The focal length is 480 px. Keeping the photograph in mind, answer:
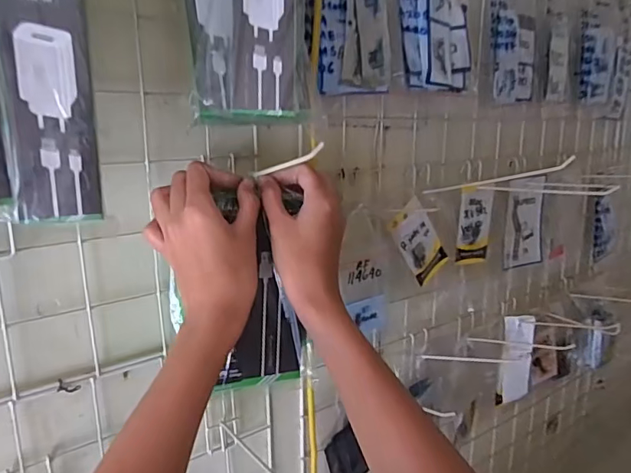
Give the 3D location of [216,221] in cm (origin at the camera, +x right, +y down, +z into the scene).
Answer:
(-6.9, -1.0, 33.1)

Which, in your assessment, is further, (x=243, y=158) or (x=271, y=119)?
(x=243, y=158)

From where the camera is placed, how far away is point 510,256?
0.71 meters

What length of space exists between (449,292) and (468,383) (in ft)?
0.55

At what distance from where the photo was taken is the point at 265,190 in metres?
0.37

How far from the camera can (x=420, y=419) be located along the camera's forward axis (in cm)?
30.3

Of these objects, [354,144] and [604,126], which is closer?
[354,144]

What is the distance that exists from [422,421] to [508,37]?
522mm

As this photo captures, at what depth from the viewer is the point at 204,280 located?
12.70 inches

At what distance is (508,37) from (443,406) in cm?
51.7

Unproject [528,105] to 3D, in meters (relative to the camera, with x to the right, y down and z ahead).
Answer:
(0.301, -0.186, 0.678)

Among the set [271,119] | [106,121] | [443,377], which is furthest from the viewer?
[443,377]

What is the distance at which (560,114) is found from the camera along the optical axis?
74.3 cm

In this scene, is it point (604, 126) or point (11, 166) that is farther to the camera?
point (604, 126)

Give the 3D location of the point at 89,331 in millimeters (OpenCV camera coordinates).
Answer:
(-192, 80, 405)

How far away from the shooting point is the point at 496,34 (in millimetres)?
610

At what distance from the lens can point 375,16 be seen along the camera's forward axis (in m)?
0.48

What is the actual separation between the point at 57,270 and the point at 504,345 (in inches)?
24.82

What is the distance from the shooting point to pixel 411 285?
619 millimetres

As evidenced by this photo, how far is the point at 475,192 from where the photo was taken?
65.5 centimetres

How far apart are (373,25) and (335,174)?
0.15m

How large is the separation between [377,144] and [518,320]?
0.39m

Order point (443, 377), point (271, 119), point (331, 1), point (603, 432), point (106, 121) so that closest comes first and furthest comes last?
point (271, 119)
point (106, 121)
point (331, 1)
point (443, 377)
point (603, 432)
